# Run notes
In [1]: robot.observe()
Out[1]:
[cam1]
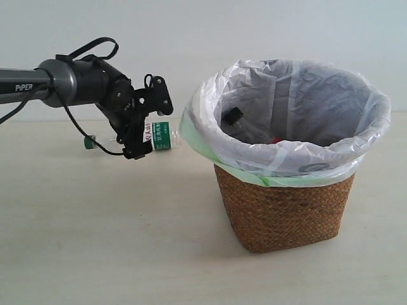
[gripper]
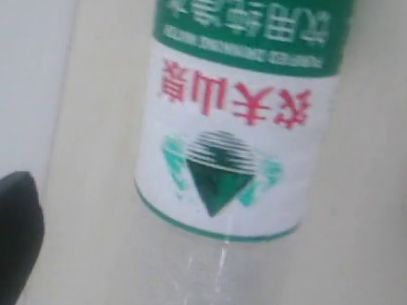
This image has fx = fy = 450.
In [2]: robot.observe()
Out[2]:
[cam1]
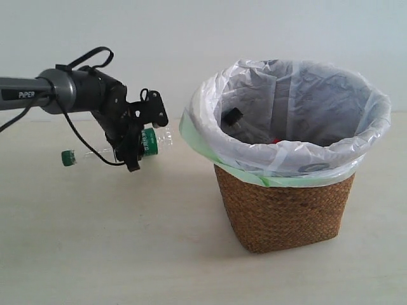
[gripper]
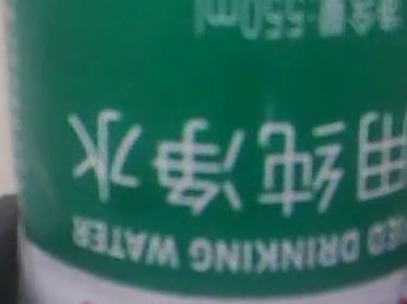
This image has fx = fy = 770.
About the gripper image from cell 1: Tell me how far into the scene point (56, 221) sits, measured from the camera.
The distance between the lens and point (56, 221) is 32.4 cm.
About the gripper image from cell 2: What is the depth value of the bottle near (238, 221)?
The bottle near (238, 221) has a depth from the camera of 8.3 cm.
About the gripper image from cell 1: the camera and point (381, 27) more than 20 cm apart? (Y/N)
N
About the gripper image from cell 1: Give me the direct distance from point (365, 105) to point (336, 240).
The real-world distance between point (365, 105) and point (336, 240) is approximately 5.8 cm.
